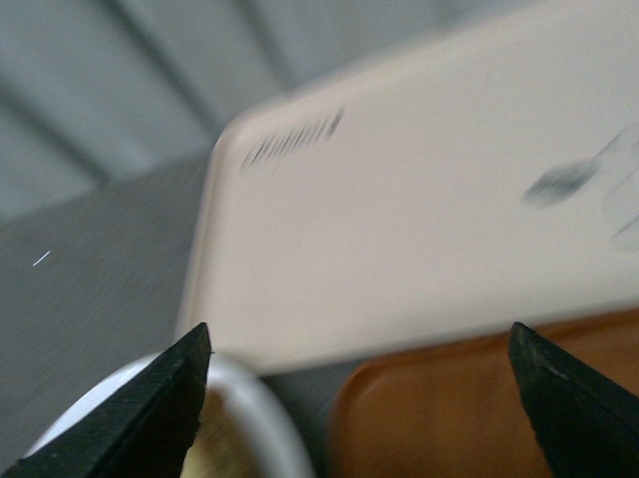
Operator: I want to know how far point 596,433 is from point 93,118.
A. 132 centimeters
B. 79 centimeters
C. 47 centimeters
Robot: C
Operator: I want to know how far point 271,241 is from point 4,142.
A. 36 centimeters
B. 24 centimeters
Robot: A
Operator: I want to know how far point 124,220 is from point 375,453.
A. 35 centimeters
B. 18 centimeters
Robot: A
